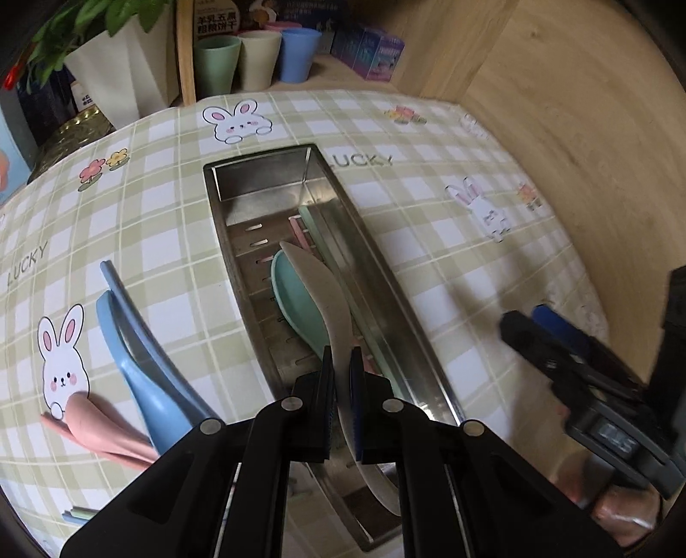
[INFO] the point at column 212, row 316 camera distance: 6.6 in.
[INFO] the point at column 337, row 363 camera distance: 4.2 in.
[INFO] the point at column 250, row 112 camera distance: 10.7 in.
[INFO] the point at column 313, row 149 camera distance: 7.9 in.
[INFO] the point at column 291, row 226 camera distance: 8.3 in.
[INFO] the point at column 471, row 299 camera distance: 8.8 in.
